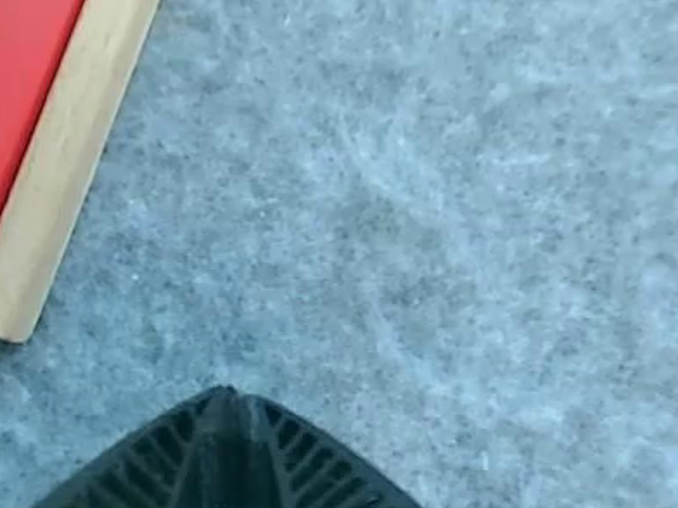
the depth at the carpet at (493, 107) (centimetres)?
14.4 cm
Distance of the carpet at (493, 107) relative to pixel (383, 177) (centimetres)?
2.4 cm
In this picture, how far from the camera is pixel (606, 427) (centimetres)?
13.5 cm
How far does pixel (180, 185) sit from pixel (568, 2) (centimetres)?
7.8 cm
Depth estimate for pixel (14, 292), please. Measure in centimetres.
12.9 cm
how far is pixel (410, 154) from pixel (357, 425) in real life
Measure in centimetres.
4.9 cm
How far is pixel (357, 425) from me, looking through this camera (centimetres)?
13.5 cm
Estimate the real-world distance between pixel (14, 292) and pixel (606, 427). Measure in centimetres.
10.3 cm
